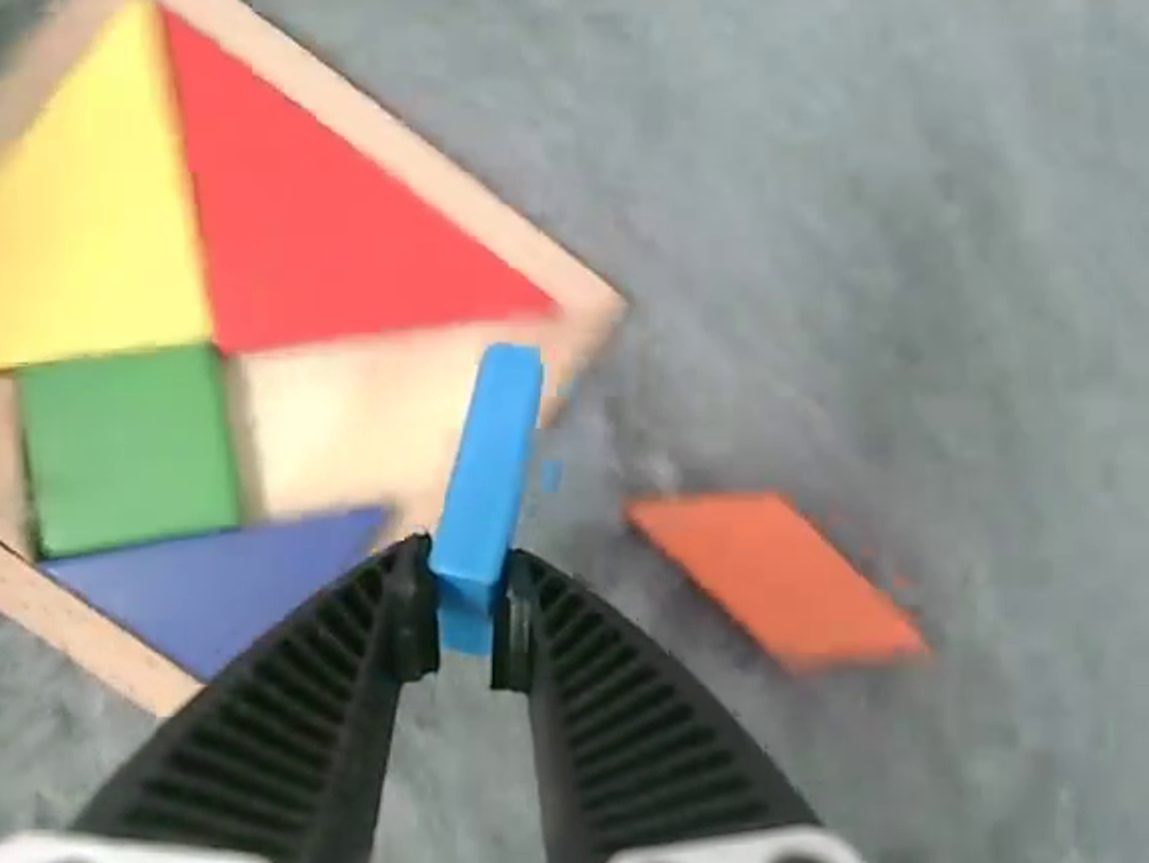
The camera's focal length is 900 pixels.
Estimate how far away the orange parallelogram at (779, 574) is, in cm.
19.6
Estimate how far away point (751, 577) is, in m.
0.192
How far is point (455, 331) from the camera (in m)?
0.190
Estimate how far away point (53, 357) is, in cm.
17.1
